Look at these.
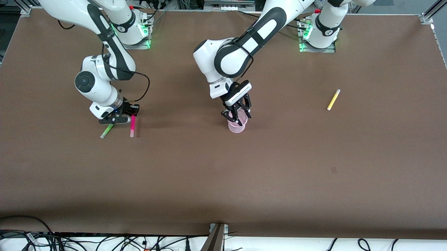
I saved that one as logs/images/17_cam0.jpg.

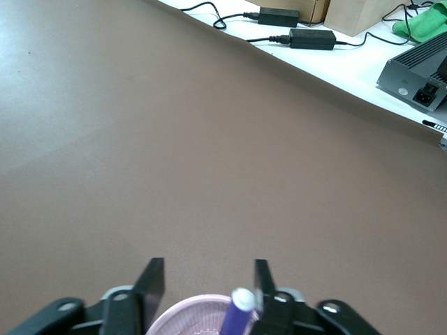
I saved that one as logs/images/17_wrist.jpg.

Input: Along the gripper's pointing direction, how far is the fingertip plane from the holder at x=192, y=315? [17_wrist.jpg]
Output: 2.9 inches
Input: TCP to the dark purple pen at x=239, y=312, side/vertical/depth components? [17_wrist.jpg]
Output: right: 0.7 inches, then down: 0.6 inches, then back: 0.7 inches
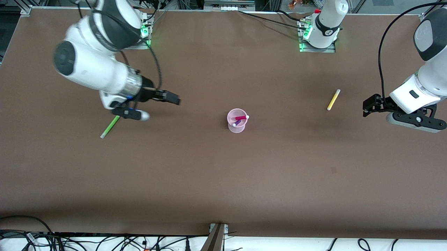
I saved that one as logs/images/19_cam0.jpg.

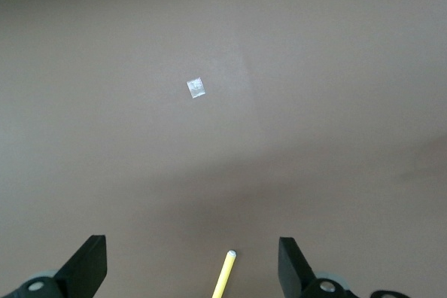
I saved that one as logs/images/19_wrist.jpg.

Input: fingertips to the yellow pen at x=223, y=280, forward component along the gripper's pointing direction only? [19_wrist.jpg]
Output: 13.0 inches
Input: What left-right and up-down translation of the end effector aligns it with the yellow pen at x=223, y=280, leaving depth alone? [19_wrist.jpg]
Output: right: 1.2 inches, then down: 9.0 inches
